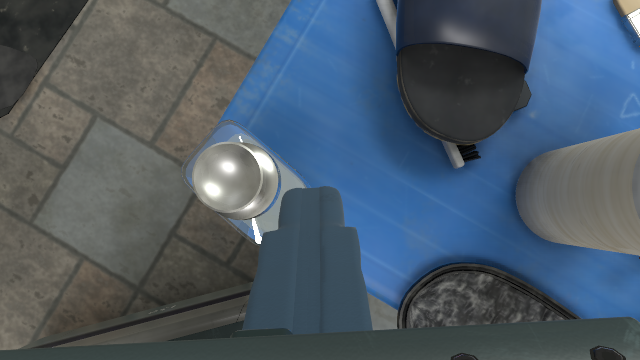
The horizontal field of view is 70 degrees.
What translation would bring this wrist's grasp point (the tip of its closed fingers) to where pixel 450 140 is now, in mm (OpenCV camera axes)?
(88, -37, 136)

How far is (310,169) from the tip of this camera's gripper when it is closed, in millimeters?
165

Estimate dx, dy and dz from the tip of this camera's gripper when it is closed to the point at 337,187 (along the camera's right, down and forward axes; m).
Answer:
(0.015, -0.006, 0.163)

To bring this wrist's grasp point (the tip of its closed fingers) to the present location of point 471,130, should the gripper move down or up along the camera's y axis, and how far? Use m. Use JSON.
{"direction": "up", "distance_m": 0.043}

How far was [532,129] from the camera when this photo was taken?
32.6cm

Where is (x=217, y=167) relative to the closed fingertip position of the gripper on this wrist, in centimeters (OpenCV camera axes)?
(-4.7, -1.8, 5.8)

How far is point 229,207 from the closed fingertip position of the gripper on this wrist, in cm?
6.8

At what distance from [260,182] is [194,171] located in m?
0.032

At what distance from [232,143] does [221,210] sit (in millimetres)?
32

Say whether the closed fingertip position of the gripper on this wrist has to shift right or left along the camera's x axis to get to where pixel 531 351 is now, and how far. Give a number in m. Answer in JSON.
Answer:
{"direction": "right", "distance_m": 0.035}

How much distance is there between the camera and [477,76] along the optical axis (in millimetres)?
300

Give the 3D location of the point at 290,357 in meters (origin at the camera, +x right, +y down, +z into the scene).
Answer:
(-0.005, 0.028, 0.071)

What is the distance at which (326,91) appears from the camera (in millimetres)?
331

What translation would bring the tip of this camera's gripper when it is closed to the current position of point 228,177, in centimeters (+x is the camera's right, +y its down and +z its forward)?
(-4.2, -1.3, 5.9)

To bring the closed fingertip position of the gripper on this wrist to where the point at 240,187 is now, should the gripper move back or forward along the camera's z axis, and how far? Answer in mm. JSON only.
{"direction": "forward", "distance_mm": 58}

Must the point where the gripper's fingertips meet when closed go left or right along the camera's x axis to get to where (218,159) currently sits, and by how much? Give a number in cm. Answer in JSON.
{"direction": "left", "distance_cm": 4.7}

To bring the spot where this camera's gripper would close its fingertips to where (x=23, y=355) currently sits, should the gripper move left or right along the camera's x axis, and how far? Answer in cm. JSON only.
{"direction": "left", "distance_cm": 4.6}

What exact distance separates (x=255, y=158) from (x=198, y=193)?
32 mm

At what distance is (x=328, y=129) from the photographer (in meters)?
0.329

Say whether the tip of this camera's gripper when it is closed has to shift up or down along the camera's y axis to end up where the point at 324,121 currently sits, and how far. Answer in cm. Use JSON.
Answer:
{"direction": "up", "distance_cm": 5.4}
